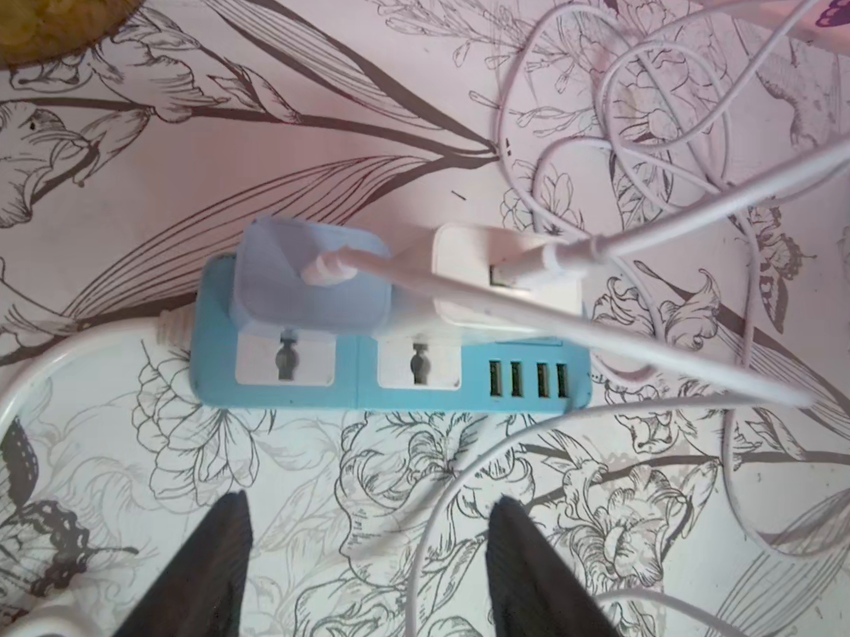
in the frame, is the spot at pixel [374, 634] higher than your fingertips No.
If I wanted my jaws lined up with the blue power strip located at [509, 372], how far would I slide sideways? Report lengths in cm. For the blue power strip located at [509, 372]: 5.4 cm to the right.
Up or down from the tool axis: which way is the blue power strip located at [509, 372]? To aim directly at the blue power strip located at [509, 372], the end effector must shift, in its own frame, down.
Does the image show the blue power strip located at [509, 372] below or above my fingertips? In the image, the blue power strip located at [509, 372] is above the fingertips.
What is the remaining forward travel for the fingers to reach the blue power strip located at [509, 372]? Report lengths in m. 0.084 m along the approach axis.
